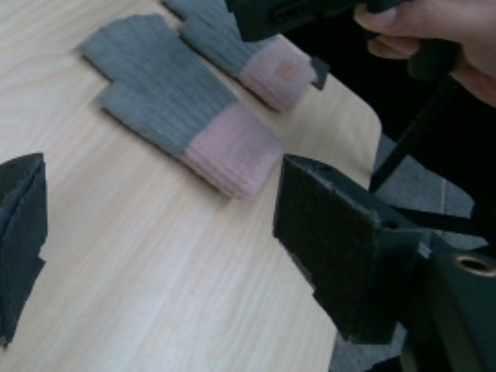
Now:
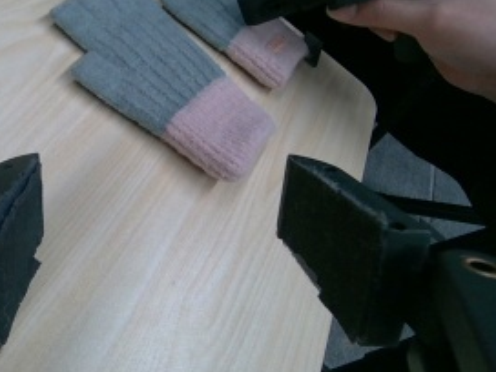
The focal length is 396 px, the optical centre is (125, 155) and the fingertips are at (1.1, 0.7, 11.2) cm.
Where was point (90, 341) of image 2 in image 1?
[120, 343]
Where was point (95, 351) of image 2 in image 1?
[124, 351]
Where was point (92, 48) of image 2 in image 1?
[117, 78]
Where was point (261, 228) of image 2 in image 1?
[272, 242]
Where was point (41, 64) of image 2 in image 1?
[72, 93]
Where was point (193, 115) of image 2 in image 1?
[209, 139]
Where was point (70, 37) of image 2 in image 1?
[97, 68]
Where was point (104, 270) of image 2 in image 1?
[132, 280]
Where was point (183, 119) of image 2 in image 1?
[200, 143]
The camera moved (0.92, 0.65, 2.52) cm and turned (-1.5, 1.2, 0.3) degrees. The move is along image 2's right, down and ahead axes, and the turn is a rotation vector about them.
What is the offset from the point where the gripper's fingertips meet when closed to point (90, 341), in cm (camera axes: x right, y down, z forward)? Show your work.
Match in image 1: (120, 343)
Lens distortion: small
Without the rotation = (120, 343) rotated by (1.5, -1.2, -0.3) degrees = (113, 331)
Shift in x = 113 - 90 = 23 px
Pixels from centre = 113 - 125 = -12 px
Depth = (focal length · move right - pixels from centre · move ahead) / shift = (396 · 0.92 - (-12) · 2.52) / 23 = (364.32 - (-30.24)) / 23 = 394.56 / 23 = 17.2 cm
Right of the camera = (x - centre x) · depth / focal length = (90 - 125) · 17.2 / 396 = -1.5 cm
Down from the camera = (y - centre y) · depth / focal length = (341 - 155) · 17.2 / 396 = 8.1 cm
From the fingertips = (right, down, depth) - fingertips = (-1.5, 8.1, 17.2) - (1.1, 0.7, 11.2) = (-2.6, 7.4, 6.0) cm
Would the fingertips close on that exact spot? no
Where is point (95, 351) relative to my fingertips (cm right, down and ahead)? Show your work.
Match in image 1: (124, 351)
Lens distortion: small
Without the rotation = (124, 351) rotated by (1.5, -1.2, -0.3) degrees = (117, 338)
Shift in x = 117 - 95 = 22 px
Pixels from centre = 117 - 125 = -8 px
Depth = (focal length · move right - pixels from centre · move ahead) / shift = (396 · 0.92 - (-8) · 2.52) / 22 = (364.32 - (-20.16)) / 22 = 384.48 / 22 = 17.5 cm
Right of the camera = (x - centre x) · depth / focal length = (95 - 125) · 17.5 / 396 = -1.3 cm
Down from the camera = (y - centre y) · depth / focal length = (351 - 155) · 17.5 / 396 = 8.7 cm
From the fingertips = (right, down, depth) - fingertips = (-1.3, 8.7, 17.5) - (1.1, 0.7, 11.2) = (-2.4, 8.0, 6.3) cm
Would the fingertips close on that exact spot? no
